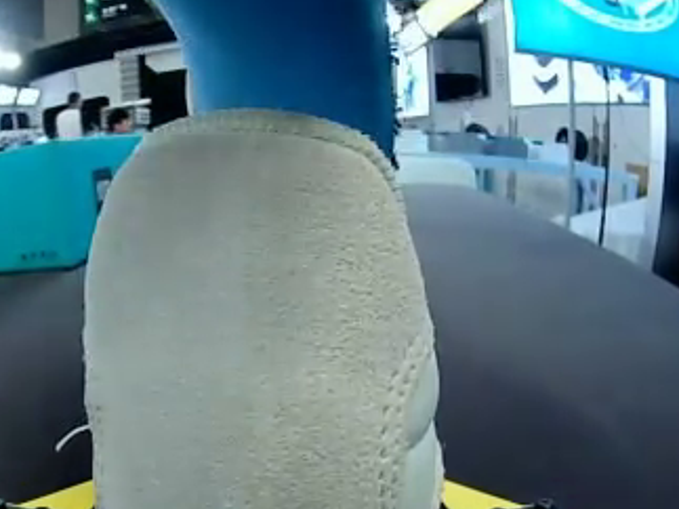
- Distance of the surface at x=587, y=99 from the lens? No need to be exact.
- About 3.23 m
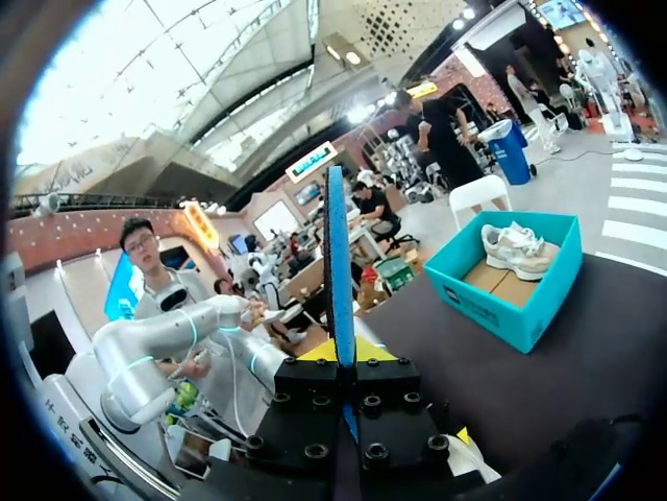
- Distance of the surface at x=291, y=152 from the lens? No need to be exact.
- About 6.64 m
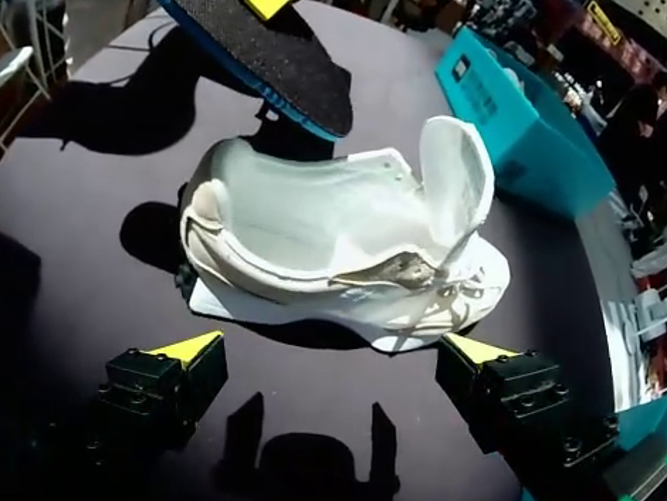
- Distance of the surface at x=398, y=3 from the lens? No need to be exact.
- About 1.91 m
